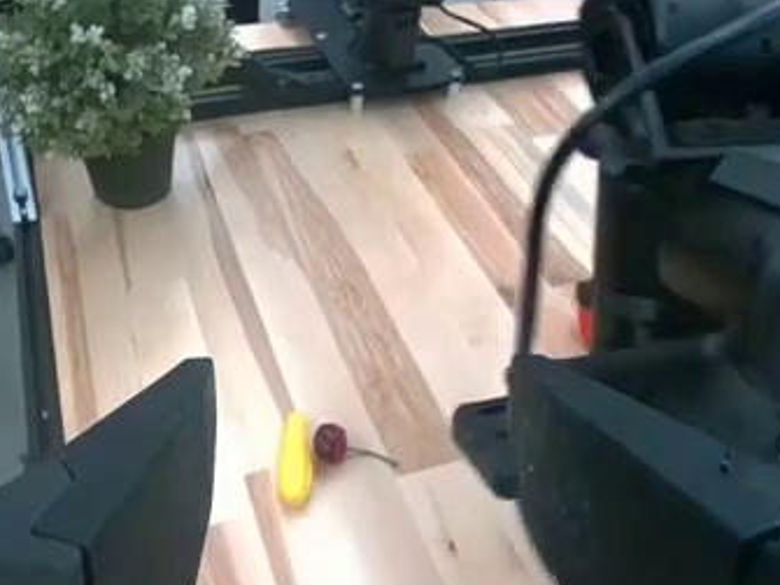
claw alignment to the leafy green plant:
131 millimetres left, then 17 millimetres up
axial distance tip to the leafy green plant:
411 millimetres
